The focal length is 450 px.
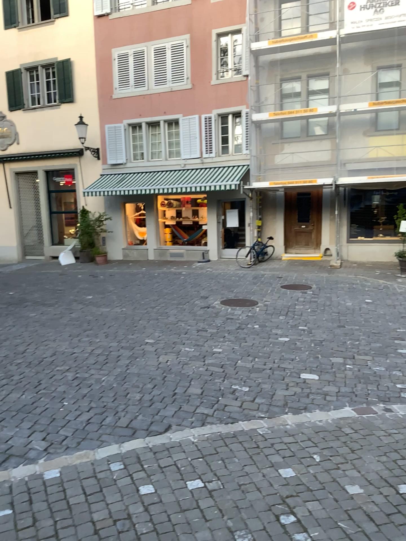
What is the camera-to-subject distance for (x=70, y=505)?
115 inches

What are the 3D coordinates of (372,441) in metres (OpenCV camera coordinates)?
(1.38, 1.44, 3.67)

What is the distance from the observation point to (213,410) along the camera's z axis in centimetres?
430

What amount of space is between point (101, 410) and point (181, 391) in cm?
86

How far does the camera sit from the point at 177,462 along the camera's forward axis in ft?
11.1

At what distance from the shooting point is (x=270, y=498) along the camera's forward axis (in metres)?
2.93

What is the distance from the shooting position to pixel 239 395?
462cm

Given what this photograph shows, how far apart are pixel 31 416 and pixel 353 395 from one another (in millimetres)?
3129

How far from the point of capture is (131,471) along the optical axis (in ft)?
10.8

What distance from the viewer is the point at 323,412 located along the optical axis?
4227 mm

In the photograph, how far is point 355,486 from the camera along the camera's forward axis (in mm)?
3064

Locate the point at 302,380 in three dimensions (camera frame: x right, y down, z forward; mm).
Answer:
(1104, 1276, 4973)

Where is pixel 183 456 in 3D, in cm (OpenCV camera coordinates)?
(-14, 148, 349)

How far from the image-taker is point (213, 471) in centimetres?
327
